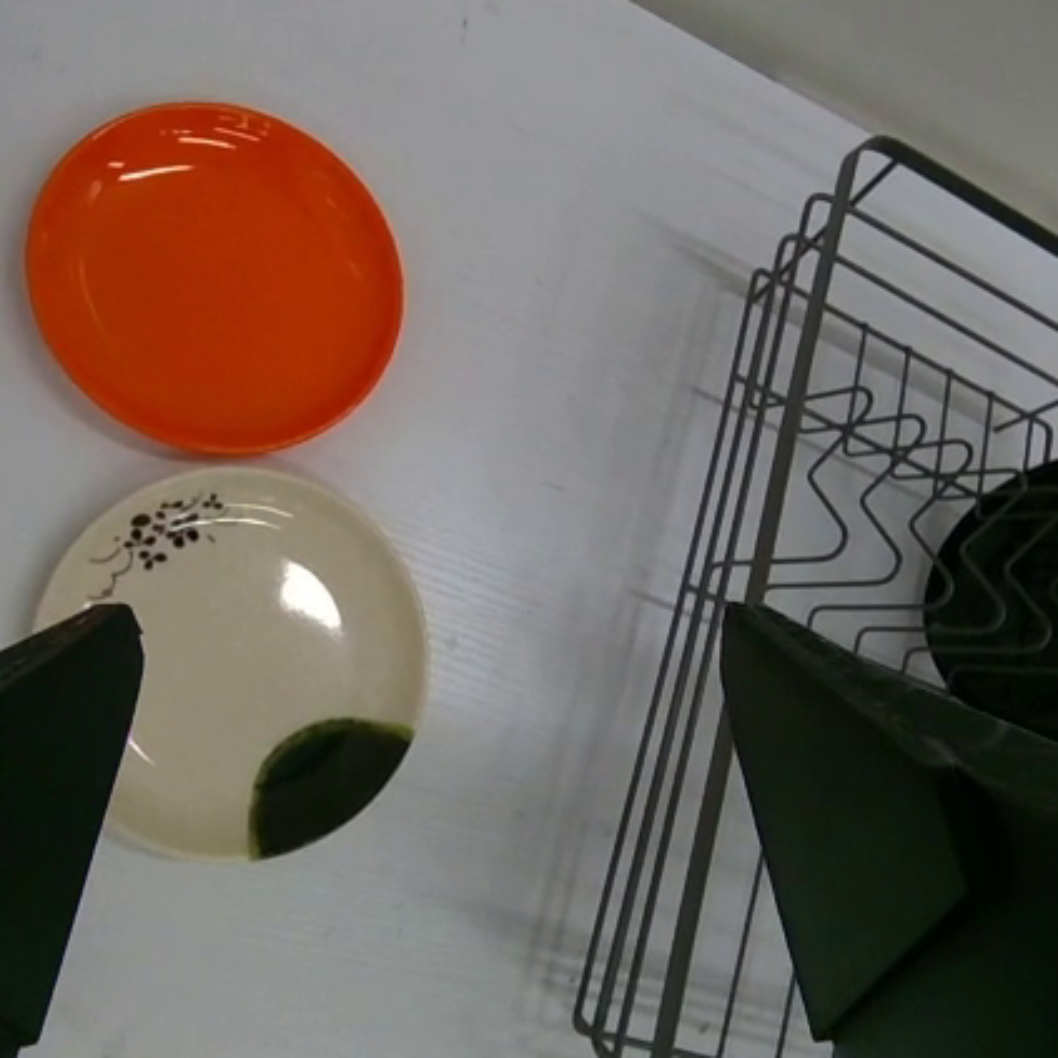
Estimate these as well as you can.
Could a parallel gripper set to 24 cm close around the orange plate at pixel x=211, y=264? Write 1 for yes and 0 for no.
1
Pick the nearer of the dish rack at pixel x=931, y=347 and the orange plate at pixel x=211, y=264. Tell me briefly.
Should be the orange plate.
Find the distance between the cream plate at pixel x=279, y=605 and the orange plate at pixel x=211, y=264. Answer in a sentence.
The distance is about 14.6 cm.
